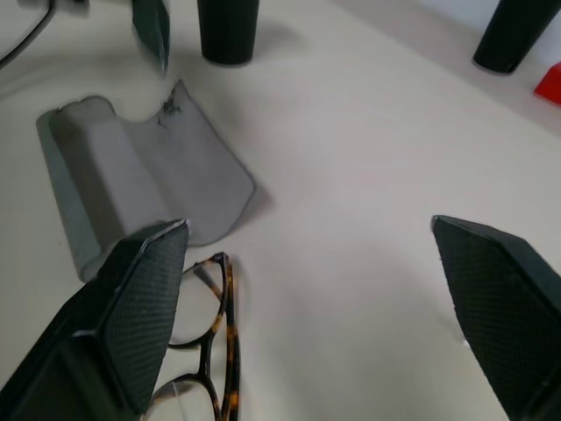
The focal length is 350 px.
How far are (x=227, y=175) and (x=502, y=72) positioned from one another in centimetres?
44.6

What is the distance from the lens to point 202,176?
0.268 metres

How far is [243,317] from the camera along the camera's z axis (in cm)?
19.6

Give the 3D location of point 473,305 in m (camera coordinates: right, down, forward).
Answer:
(0.045, 0.022, 0.079)

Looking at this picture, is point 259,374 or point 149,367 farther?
point 259,374

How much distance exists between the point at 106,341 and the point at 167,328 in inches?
1.03

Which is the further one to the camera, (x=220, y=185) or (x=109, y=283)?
(x=220, y=185)

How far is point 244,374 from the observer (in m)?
0.176

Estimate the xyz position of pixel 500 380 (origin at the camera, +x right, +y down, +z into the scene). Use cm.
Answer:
(4.6, 3.5, 7.0)

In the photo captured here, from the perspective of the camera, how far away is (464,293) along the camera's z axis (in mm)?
84

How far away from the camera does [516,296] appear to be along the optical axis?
6.5cm

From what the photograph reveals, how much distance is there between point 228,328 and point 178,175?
0.129 metres

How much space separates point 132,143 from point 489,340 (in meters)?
0.281

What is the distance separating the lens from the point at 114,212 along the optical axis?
23.4 cm

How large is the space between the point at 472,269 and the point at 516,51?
53.0cm

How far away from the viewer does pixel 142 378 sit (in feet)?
0.225

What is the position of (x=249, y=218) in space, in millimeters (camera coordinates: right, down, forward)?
(-19, 6, 244)

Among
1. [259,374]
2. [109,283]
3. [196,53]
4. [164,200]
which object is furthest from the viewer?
[196,53]

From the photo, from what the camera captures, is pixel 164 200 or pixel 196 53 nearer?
pixel 164 200

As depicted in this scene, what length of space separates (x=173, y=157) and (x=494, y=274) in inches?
9.89

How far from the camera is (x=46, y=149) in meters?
0.261

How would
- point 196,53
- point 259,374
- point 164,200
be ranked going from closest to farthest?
point 259,374, point 164,200, point 196,53

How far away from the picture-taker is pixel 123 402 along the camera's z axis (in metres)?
0.063
